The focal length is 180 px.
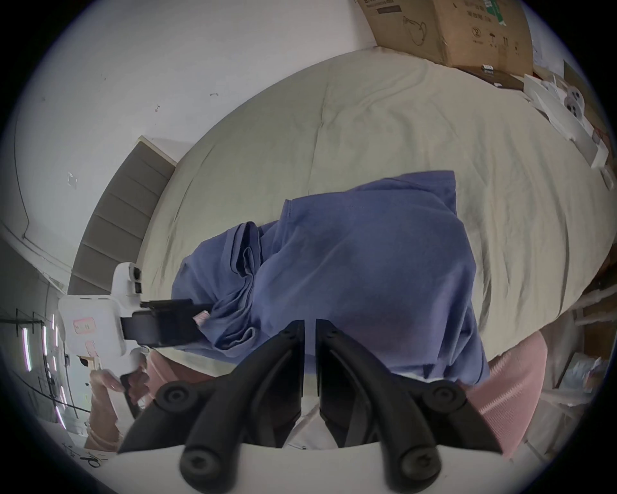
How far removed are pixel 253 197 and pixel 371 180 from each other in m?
0.194

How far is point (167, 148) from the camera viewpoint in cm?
90.8

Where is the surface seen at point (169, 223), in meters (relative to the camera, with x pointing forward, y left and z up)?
(0.491, 0.460, 0.079)

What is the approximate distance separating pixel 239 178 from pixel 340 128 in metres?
0.225

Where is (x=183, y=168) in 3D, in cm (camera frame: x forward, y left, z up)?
(75.3, 65.6, 41.2)

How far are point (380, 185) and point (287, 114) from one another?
38.0 centimetres

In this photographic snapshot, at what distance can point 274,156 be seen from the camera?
12.57 inches

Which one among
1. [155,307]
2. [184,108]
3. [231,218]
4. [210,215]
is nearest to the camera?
[155,307]

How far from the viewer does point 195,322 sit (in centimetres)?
18.2

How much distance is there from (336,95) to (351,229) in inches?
15.37

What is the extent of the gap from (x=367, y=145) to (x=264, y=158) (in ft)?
0.681

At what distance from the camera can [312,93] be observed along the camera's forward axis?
39.7cm

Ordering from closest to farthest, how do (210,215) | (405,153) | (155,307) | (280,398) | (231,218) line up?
(280,398) → (155,307) → (405,153) → (231,218) → (210,215)

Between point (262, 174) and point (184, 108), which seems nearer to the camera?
point (262, 174)

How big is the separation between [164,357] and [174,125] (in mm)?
1269

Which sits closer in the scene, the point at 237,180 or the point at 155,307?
the point at 155,307

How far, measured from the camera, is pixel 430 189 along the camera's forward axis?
5.71 inches

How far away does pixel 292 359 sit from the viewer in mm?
75

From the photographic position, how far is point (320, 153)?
26.0cm

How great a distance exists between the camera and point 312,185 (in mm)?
239

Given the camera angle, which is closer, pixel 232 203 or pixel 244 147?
pixel 232 203

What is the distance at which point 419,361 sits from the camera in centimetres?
8.9

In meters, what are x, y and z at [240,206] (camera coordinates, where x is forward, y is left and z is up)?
(0.303, 0.120, 0.072)
